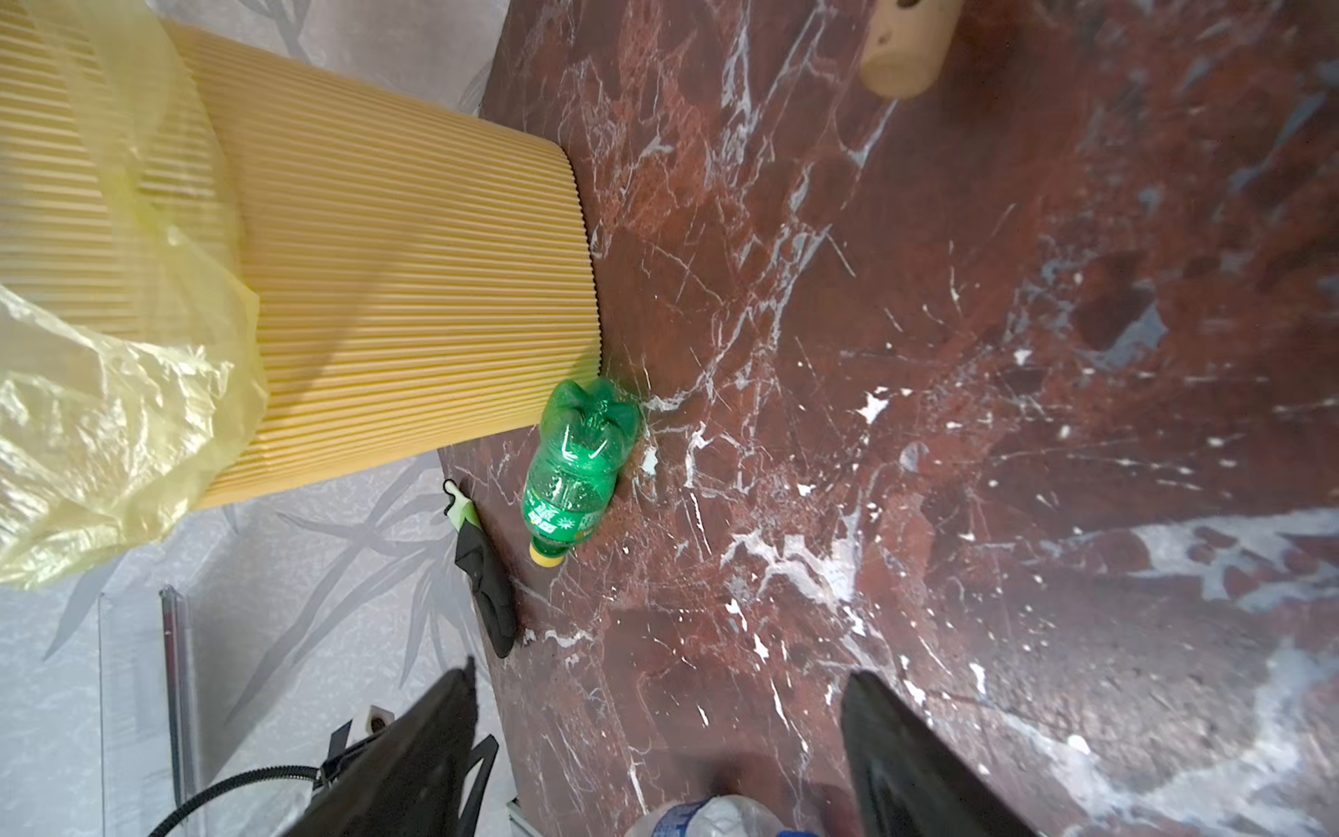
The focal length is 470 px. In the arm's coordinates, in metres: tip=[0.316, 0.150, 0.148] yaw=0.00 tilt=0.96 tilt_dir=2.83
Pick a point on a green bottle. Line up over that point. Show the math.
Green bottle: pixel (593, 420)
Spot straight below the gripper: (946, 517)
Offset right in the image ≈ -0.184 m
Offset up in the image ≈ 0.010 m
Image right, in the arm's axes = (cos(yaw), sin(yaw)) = (cos(0.00), sin(0.00)) = (1.000, 0.000)
Image up, in the arm's axes = (-sin(yaw), cos(yaw)) = (0.000, 1.000)
Move = offset right * image right + offset up * image up = -0.184 * (1.000, 0.000) + 0.010 * (0.000, 1.000) = (-0.184, 0.010) m
New position = tip + move = (0.316, 0.150) + (-0.184, 0.010) = (0.132, 0.160) m
Length of the move = sqrt((-0.184)^2 + 0.010^2) = 0.184 m
Lined up already (within 0.02 m)? 0.184 >= 0.02, so no
